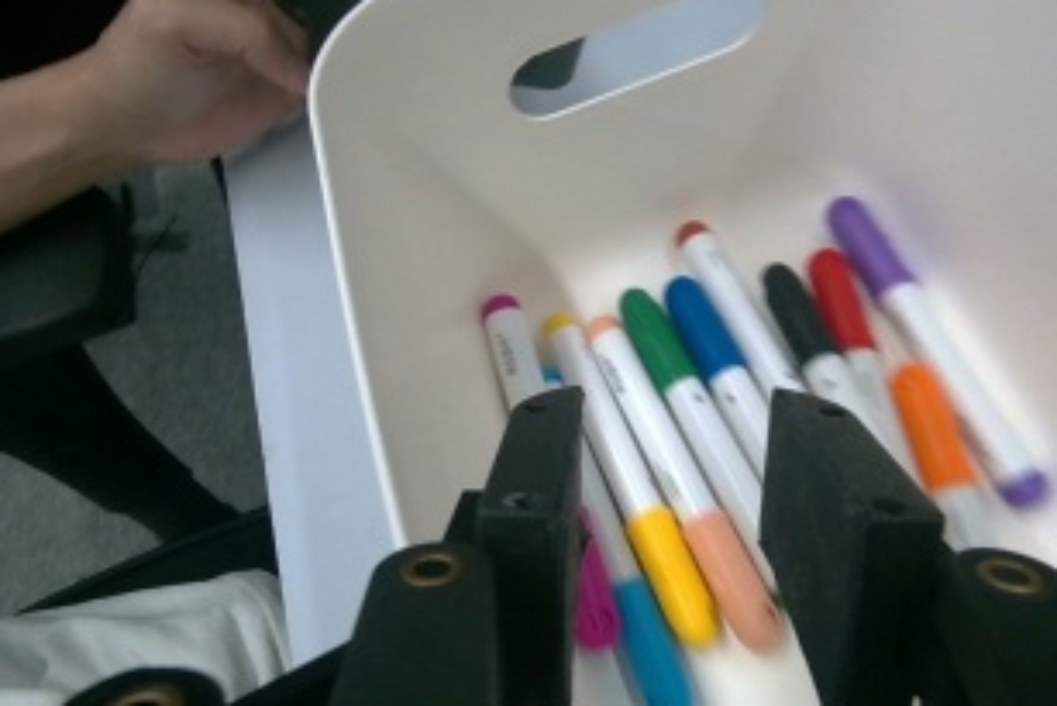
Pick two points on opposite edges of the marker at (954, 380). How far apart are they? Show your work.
Real size ≈ 12.9 cm
Opposite edges: (837, 199), (1032, 500)
Size in the image = √((1032 - 837)² + (500 - 199)²) = 359 px
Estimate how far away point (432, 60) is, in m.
0.21
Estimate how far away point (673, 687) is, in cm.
23.3
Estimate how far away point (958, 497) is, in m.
0.24
